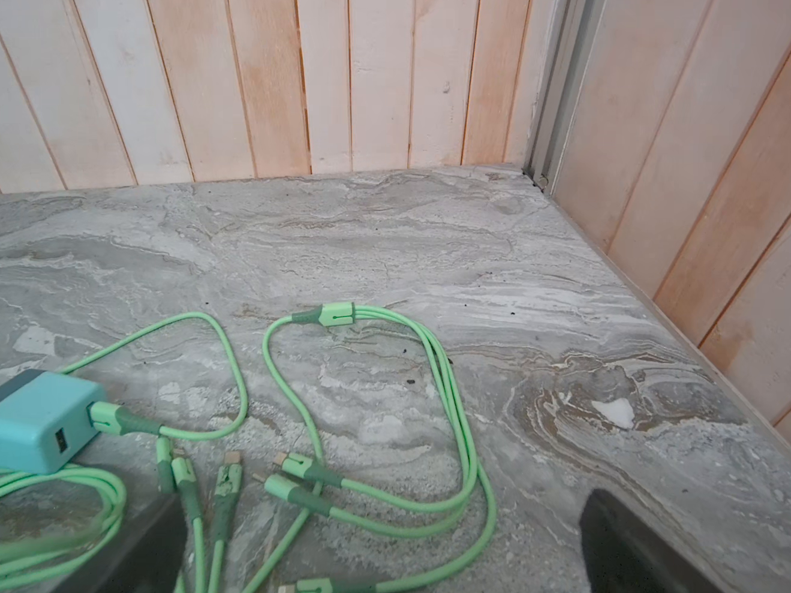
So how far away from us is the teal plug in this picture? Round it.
approx. 7 inches

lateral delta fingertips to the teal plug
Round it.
6 inches to the left

